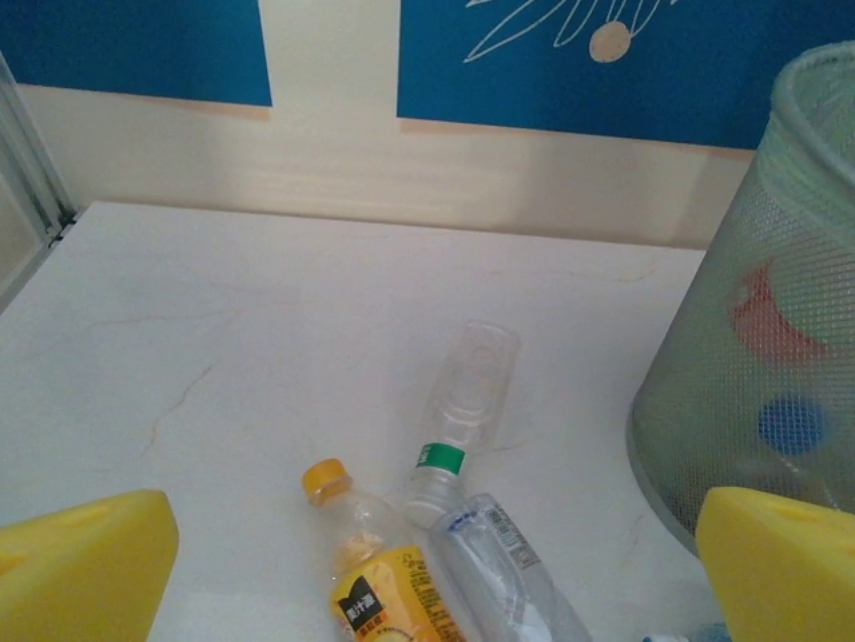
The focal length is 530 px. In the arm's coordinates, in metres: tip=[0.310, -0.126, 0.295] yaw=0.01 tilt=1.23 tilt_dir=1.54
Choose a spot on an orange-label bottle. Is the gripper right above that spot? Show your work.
Orange-label bottle: pixel (381, 582)
Going straight down, the gripper lands: below the picture
Offset right in the picture ≈ -0.006 m
Offset up in the picture ≈ 0.060 m
Picture right, in the arm's axes = (cos(yaw), sin(yaw)) = (cos(0.01), sin(0.01)) = (1.000, 0.010)
Picture up, in the arm's axes = (-sin(yaw), cos(yaw)) = (-0.010, 1.000)
Move = offset right × picture right + offset up × picture up = -0.006 × (1.000, 0.010) + 0.060 × (-0.010, 1.000) = (-0.007, 0.060) m
Target = tip + move = (0.310, -0.126) + (-0.007, 0.060) = (0.303, -0.066) m
Distance to move = √((-0.007)² + 0.060²) = 0.060 m
Lined up (within 0.02 m)? 0.060 ≥ 0.02, so no
